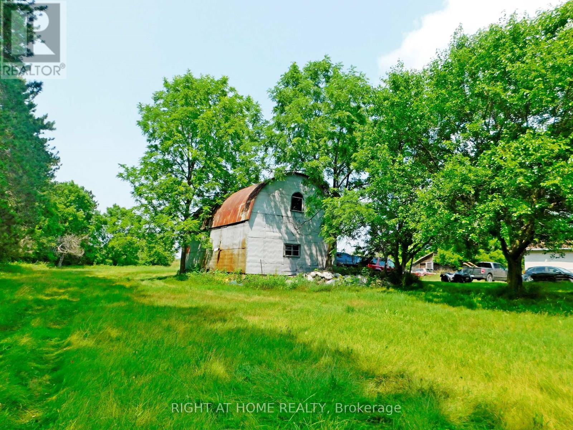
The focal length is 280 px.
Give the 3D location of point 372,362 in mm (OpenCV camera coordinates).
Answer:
(1443, 2462, 4719)

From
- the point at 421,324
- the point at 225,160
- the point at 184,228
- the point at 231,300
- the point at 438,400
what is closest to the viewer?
the point at 438,400

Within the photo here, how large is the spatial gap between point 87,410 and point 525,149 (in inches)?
569

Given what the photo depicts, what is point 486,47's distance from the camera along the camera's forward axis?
12812 millimetres

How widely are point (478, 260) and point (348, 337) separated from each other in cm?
3686

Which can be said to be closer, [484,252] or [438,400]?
[438,400]

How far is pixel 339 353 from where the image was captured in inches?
199

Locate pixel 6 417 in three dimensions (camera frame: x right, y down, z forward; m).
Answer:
(-2.76, 2.00, 2.78)

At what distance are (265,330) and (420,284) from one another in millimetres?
18478

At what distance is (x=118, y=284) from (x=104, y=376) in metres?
13.8

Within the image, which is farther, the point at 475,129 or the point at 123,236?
the point at 123,236

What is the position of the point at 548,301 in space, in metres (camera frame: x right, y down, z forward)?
(11.59, 3.84, 12.45)

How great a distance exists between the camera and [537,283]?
20.0m

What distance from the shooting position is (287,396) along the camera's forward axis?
135 inches

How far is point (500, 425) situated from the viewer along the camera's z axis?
3.11m

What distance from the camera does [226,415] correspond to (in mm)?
3100

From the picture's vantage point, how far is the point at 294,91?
24781 mm

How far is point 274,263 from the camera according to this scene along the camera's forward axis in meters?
20.8

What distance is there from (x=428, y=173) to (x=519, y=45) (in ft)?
21.3

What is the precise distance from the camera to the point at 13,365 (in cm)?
388

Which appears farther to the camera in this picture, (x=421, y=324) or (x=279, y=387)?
(x=421, y=324)

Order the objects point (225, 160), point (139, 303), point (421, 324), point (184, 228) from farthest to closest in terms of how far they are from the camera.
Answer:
point (225, 160) → point (184, 228) → point (139, 303) → point (421, 324)

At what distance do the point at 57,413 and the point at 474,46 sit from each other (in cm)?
1880
